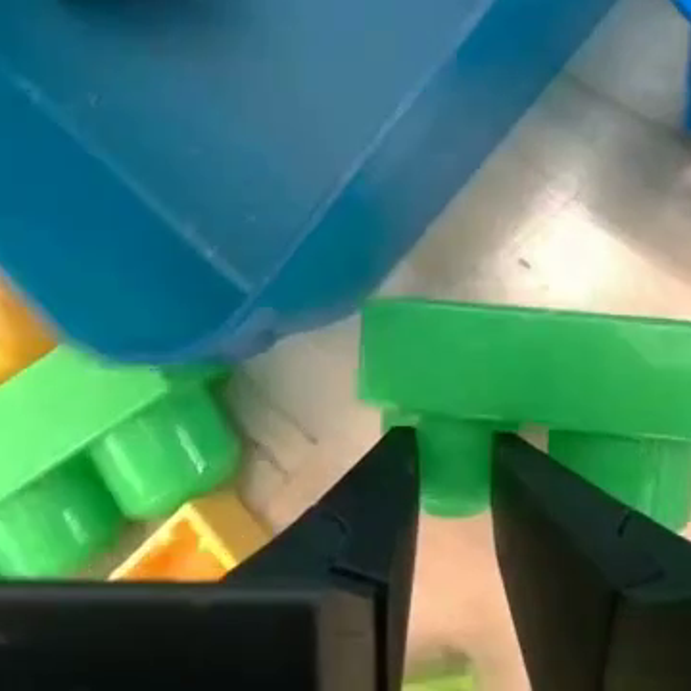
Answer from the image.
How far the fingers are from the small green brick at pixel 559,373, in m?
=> 0.024 m
